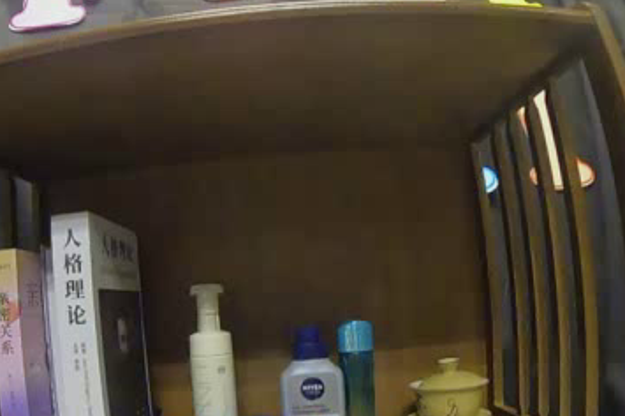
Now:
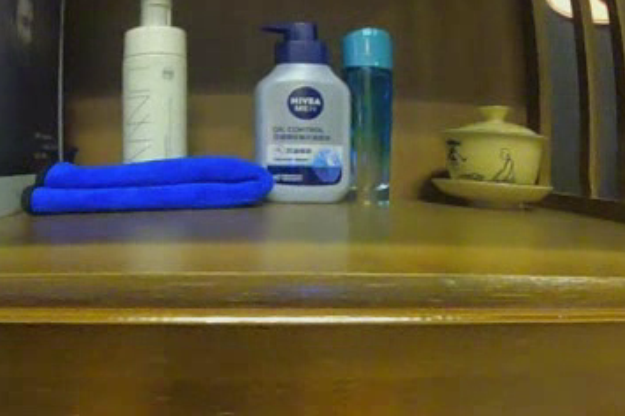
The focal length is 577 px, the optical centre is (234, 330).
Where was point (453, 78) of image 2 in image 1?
[424, 318]
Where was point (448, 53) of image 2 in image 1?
[420, 306]
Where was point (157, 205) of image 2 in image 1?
out of view
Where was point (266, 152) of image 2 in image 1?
out of view
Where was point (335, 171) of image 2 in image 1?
out of view
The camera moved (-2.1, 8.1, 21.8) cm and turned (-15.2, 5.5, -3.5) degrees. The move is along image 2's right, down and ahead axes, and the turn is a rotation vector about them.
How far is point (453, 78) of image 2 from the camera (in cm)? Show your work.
Match in image 1: (424, 318)
Lens distortion: too large to triangulate
Depth by eye ~ 42.6 cm
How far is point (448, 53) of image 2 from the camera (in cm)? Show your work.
Match in image 1: (420, 306)
Lens distortion: too large to triangulate
Depth by eye ~ 41.9 cm
